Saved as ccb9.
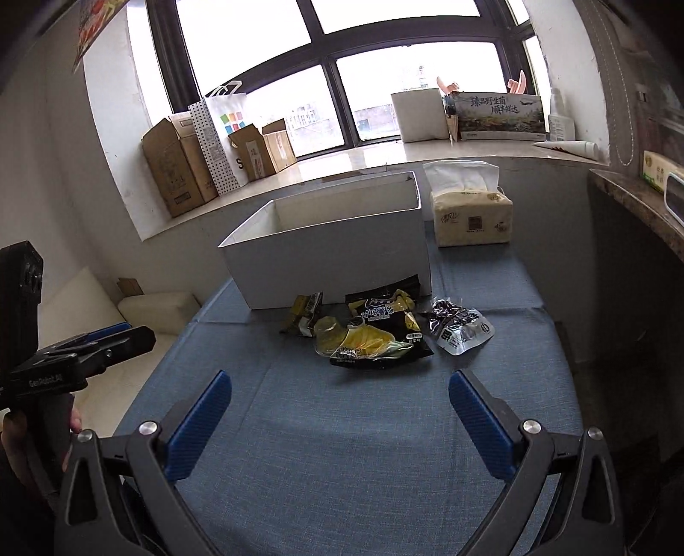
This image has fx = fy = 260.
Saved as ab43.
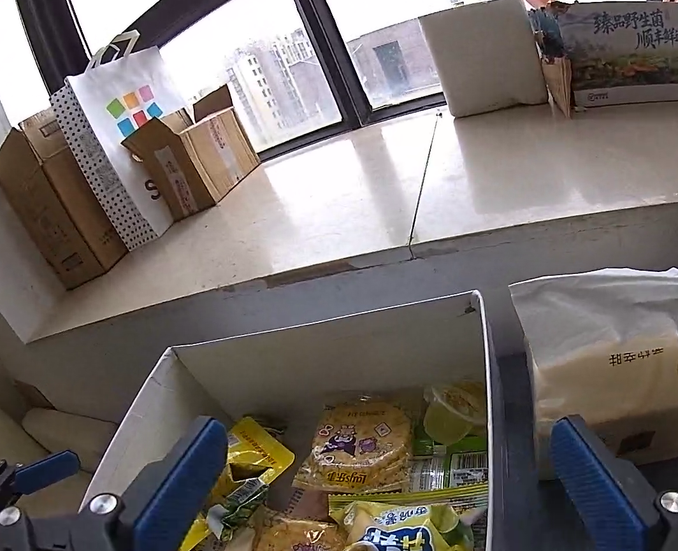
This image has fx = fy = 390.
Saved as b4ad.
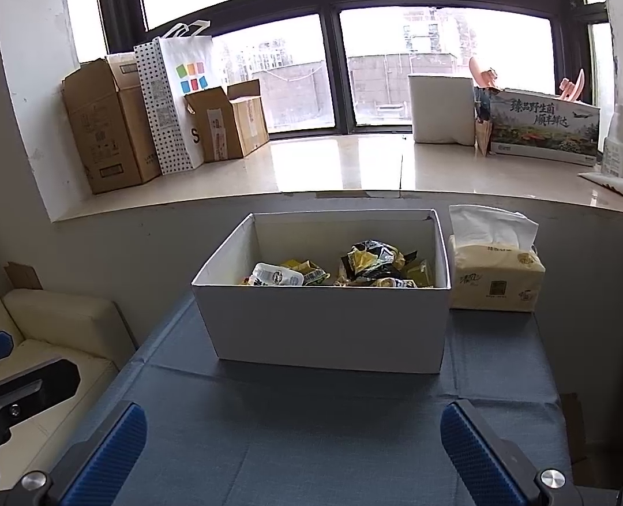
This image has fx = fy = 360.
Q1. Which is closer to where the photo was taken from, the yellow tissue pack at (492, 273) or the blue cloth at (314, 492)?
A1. the blue cloth

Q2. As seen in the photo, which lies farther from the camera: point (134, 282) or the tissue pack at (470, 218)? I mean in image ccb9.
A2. point (134, 282)

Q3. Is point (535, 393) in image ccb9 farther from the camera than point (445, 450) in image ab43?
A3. nope

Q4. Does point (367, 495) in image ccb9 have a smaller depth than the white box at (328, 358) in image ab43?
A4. yep

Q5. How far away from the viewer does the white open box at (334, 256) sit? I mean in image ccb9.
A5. approximately 324 mm

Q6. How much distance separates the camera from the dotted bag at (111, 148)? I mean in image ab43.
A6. approximately 659 mm

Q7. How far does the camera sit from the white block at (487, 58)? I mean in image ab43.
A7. approximately 499 mm

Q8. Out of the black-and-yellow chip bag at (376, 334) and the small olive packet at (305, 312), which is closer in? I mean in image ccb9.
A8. the black-and-yellow chip bag

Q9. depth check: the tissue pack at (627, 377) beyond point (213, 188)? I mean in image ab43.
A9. nope

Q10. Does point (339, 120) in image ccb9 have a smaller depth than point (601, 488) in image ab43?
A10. nope

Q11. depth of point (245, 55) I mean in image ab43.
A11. approximately 798 mm

